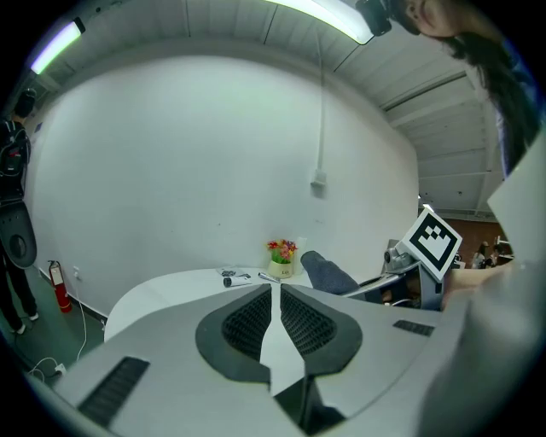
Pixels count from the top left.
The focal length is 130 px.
From the camera's point of view, is point 182,215 more than 43 centimetres away? Reply YES or NO.
Answer: YES
Camera distance of the cloth near 329,274 (centimeters)?
Answer: approximately 17.9 centimetres
Need to know if the tabletop near 171,287 is further from the camera than point 345,112. Reply YES or NO.
Answer: NO
Give the depth of point 167,281 relative to the camera. Measure in centimeters.
Answer: approximately 38.6 centimetres
